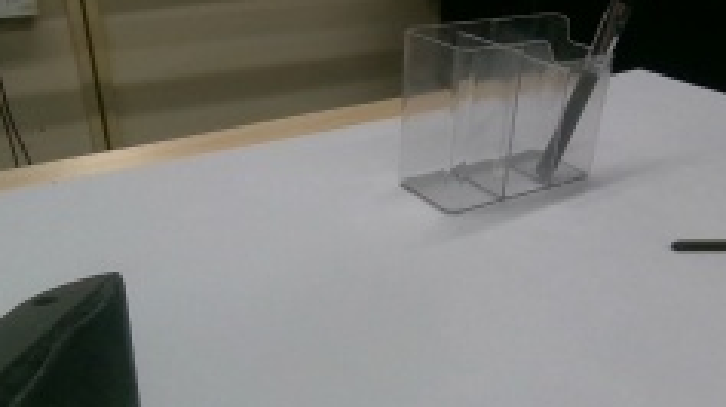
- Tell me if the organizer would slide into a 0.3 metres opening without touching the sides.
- yes
